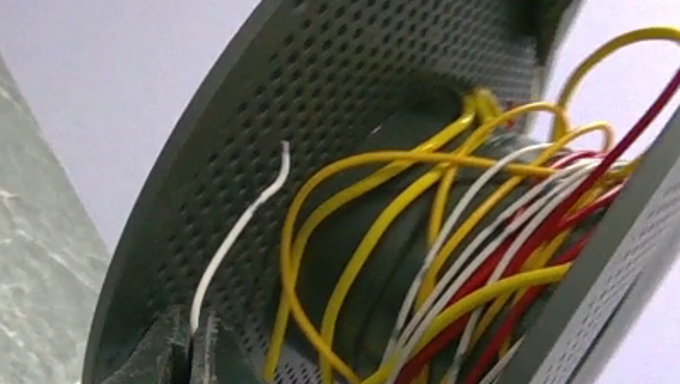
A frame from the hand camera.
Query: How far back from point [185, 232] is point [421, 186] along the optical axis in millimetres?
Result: 35 millimeters
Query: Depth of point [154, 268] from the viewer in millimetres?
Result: 136 millimeters
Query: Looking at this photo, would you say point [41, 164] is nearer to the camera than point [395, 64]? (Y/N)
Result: N
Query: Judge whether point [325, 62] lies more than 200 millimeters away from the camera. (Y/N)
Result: N
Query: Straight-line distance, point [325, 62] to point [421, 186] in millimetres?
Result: 40 millimeters
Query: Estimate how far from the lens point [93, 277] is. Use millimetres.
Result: 672 millimeters
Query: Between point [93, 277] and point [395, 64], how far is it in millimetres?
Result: 567 millimeters
